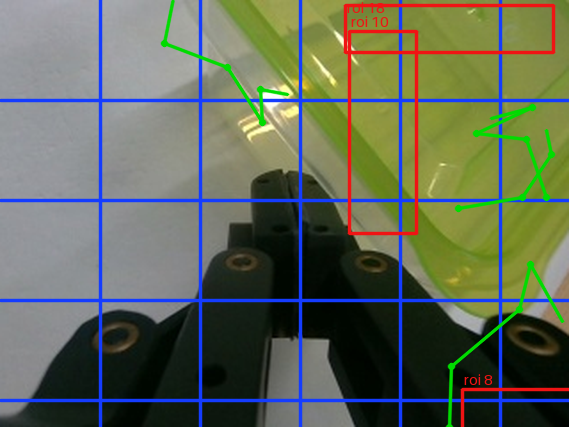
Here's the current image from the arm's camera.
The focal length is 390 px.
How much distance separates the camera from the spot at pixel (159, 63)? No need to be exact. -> approx. 0.12 m
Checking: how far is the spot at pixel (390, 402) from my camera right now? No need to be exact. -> approx. 0.06 m
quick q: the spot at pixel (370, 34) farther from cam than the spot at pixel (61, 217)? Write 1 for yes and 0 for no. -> 1
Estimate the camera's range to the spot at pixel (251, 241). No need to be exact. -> approx. 0.08 m
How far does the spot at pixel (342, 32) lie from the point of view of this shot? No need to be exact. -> approx. 0.16 m
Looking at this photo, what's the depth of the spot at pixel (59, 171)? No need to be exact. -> approx. 0.10 m
